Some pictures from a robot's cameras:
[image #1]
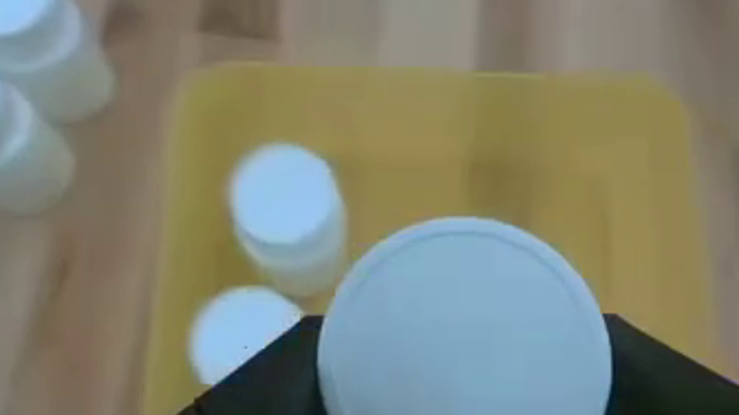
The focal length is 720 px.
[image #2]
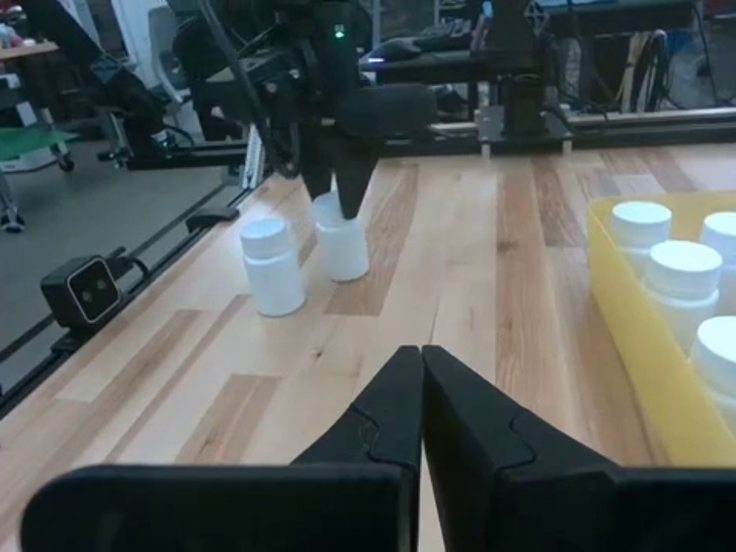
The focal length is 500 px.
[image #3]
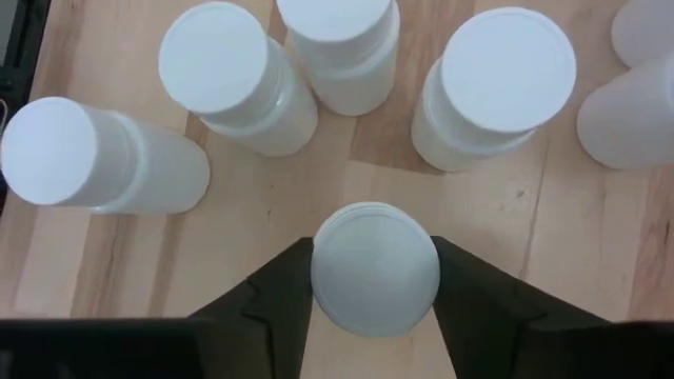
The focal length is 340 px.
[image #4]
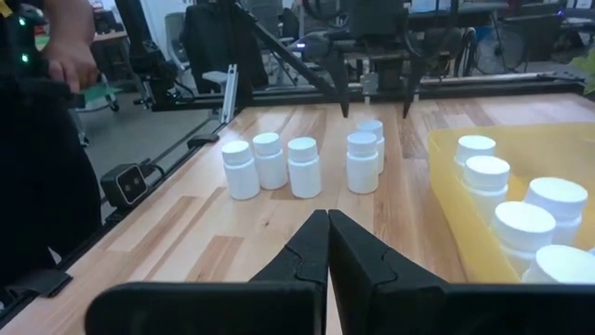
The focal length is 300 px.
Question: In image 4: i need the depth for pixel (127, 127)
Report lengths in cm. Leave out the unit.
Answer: 329.6

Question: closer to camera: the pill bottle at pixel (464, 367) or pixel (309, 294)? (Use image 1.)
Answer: pill bottle at pixel (464, 367)

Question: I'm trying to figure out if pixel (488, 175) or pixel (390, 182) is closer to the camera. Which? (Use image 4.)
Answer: pixel (488, 175)

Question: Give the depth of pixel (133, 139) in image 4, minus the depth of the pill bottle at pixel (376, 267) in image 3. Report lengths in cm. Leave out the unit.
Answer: 284.9

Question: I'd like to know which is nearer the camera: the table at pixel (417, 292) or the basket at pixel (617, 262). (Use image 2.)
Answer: basket

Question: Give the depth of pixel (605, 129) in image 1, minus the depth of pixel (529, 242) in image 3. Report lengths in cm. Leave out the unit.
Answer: 12.2

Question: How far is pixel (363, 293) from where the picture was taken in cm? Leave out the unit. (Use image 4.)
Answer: 6.4

